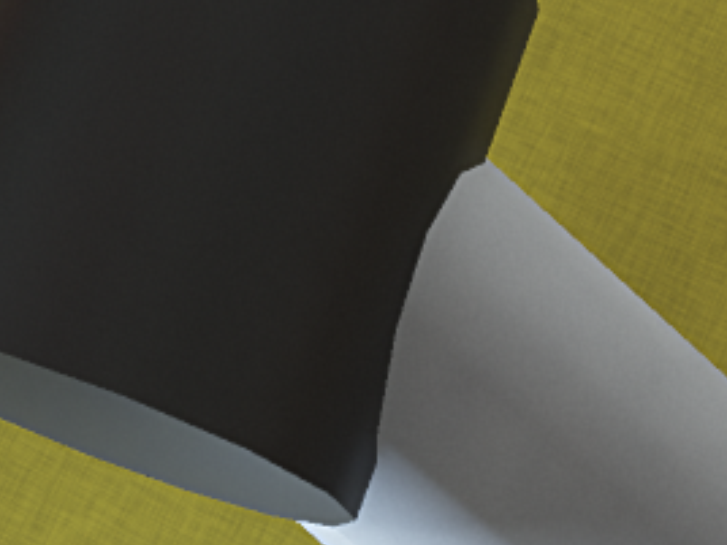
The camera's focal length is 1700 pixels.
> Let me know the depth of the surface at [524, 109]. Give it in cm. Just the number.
83.7
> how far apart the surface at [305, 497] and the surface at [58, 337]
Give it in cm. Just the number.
5.2
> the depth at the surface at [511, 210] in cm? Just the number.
28.1
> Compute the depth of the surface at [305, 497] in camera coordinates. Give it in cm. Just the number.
26.6
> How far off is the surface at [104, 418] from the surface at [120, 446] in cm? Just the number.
2.6
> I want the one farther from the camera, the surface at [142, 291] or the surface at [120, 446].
surface at [120, 446]
